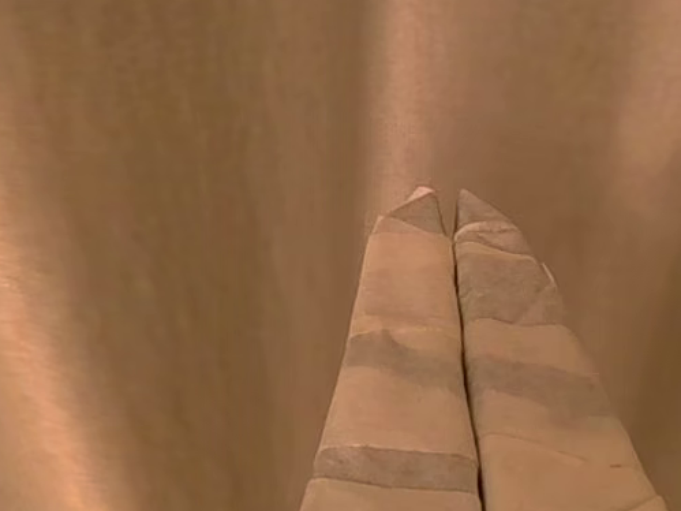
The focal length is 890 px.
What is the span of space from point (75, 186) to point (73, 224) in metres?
0.01

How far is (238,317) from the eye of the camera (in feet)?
0.97

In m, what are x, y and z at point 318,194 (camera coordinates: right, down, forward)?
(-0.006, -0.018, 0.273)

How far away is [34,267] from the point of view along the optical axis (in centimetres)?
28.4

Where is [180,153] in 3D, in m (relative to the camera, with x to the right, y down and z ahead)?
(-0.046, -0.030, 0.263)

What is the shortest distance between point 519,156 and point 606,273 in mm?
51

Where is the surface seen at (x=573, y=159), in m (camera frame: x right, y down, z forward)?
(0.070, -0.029, 0.262)

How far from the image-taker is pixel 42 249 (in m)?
0.28

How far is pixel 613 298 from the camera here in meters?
0.29

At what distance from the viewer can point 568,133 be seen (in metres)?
0.26

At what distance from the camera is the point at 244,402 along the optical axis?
31.4 centimetres

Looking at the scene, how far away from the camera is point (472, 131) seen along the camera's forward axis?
261mm

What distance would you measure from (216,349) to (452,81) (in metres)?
0.12

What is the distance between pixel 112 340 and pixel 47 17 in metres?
0.11

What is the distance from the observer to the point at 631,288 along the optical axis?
0.28 meters

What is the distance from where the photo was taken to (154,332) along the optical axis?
0.30 metres
